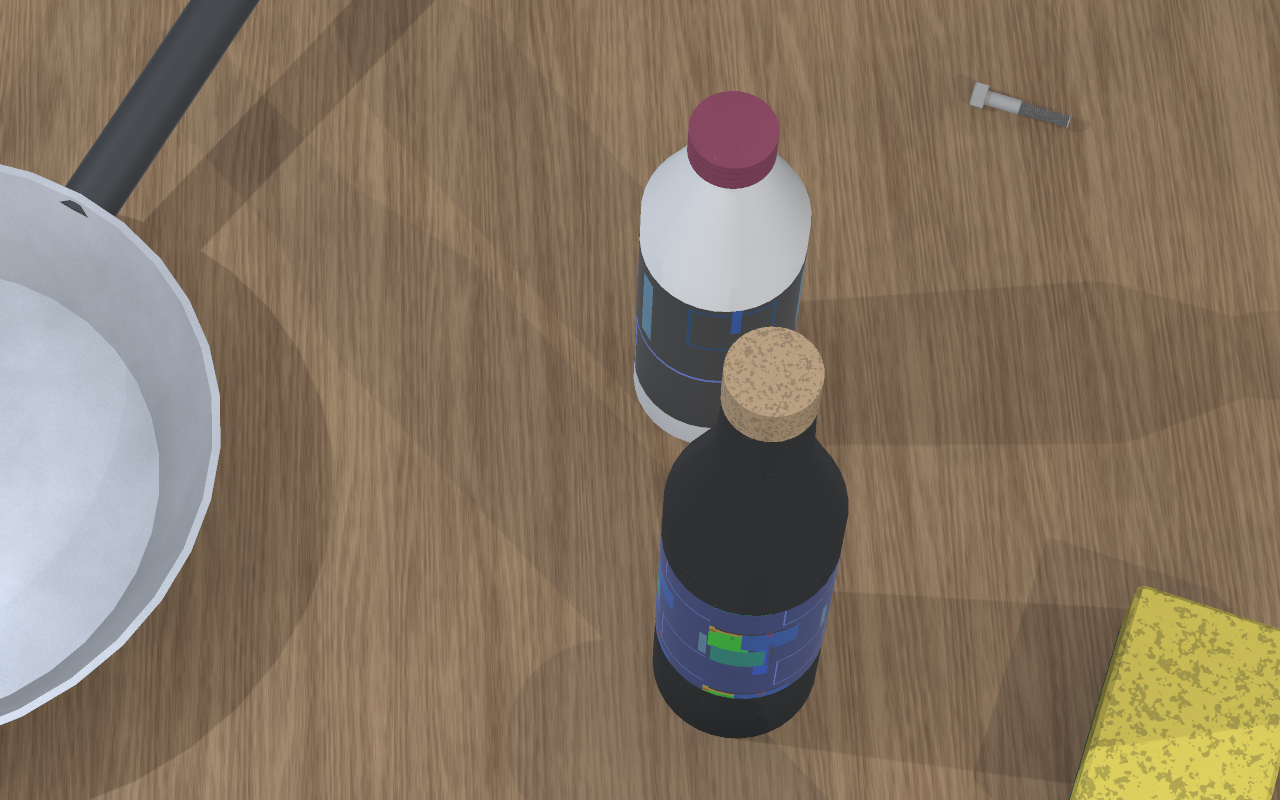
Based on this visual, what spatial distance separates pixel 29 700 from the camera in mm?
1032

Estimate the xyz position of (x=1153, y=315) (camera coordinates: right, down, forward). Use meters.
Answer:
(0.199, -0.033, 1.156)

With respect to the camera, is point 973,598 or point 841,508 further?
point 973,598

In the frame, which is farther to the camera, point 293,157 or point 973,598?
point 293,157

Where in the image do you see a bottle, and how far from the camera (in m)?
[750,546], 0.938 m

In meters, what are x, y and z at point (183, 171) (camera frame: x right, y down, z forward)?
(-0.180, -0.090, 1.175)

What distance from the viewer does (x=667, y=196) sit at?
1.011 meters

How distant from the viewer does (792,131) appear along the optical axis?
1190mm

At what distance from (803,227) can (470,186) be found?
0.649 feet

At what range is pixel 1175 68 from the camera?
1.207 m

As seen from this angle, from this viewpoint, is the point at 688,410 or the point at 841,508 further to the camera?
the point at 688,410

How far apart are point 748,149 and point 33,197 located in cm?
30.2

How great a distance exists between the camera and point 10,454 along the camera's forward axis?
3.654 ft

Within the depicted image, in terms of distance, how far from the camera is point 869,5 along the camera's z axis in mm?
1217

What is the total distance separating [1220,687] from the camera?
1.046m

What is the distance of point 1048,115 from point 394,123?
26.0 centimetres

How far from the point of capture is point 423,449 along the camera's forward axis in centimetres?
112.3

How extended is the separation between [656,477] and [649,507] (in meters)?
0.013
